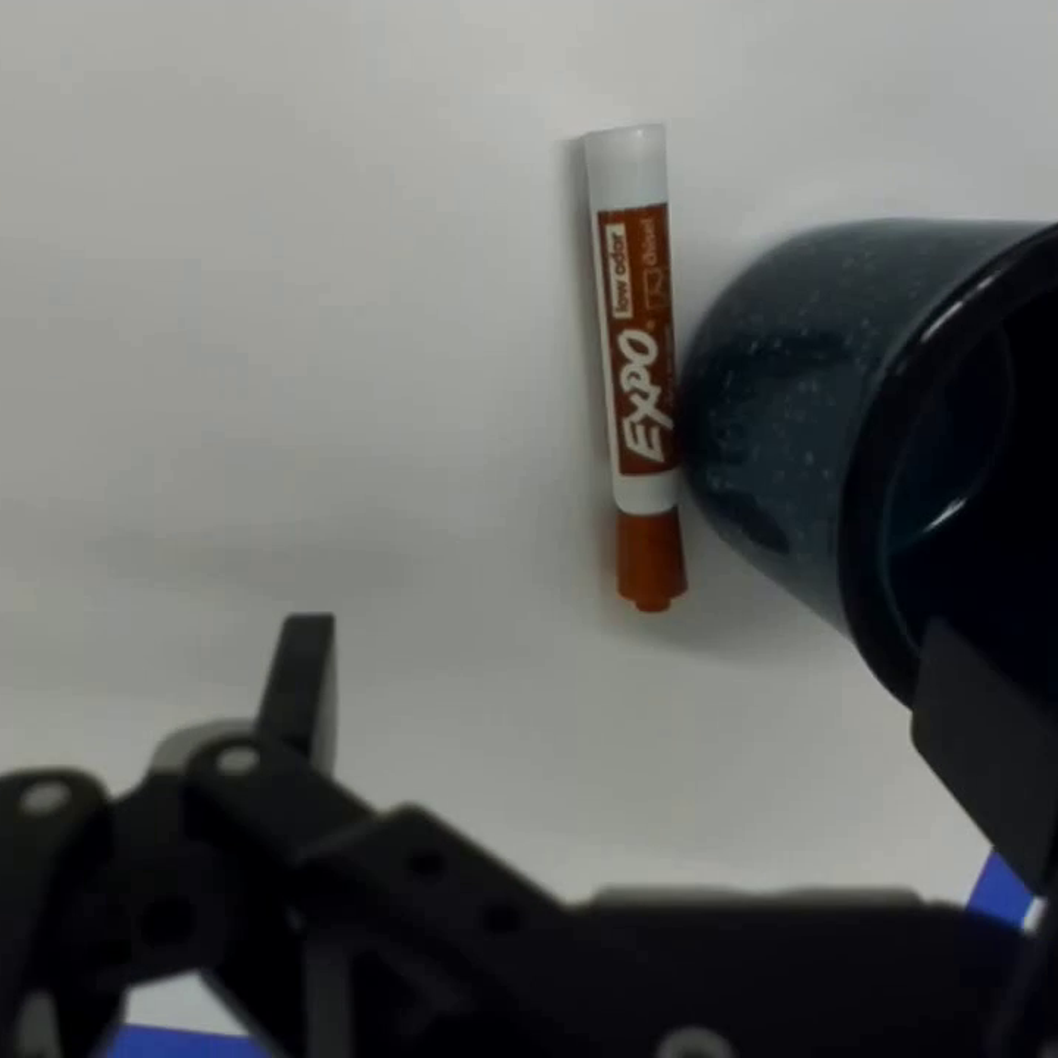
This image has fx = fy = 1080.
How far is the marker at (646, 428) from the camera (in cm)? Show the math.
Physical span: about 12.3 cm
Edges: (622, 128), (661, 610)
Span in pixels = sqrt((661 - 622)^2 + (610 - 128)^2) = 484 px
Distance = focal length * physical span / span in pixels = 1080 * 12.3 / 484 = 27.4 cm
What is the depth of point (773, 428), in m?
0.236
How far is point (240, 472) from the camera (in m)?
0.277
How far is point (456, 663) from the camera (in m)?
0.303
